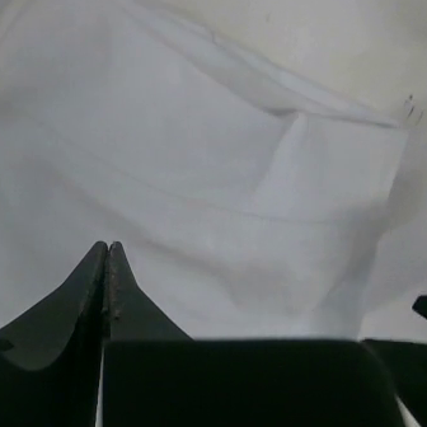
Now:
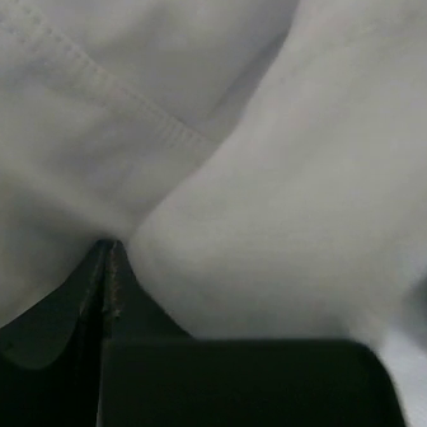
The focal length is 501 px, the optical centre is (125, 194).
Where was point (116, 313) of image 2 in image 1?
on the gripper
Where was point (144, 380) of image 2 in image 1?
on the gripper
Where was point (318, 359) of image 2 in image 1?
on the gripper
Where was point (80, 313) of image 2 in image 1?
on the gripper
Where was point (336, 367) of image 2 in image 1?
on the gripper
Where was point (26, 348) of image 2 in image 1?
on the gripper
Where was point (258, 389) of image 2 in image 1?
on the gripper
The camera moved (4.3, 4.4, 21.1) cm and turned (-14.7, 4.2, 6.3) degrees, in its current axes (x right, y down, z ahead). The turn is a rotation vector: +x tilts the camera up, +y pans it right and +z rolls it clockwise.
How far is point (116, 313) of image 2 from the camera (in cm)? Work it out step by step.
Same point in image 1: it moves with the camera, so can't triangulate
Depth ~ 9.2 cm
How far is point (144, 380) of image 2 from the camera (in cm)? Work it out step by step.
Same point in image 1: it moves with the camera, so can't triangulate
Depth ~ 3.2 cm
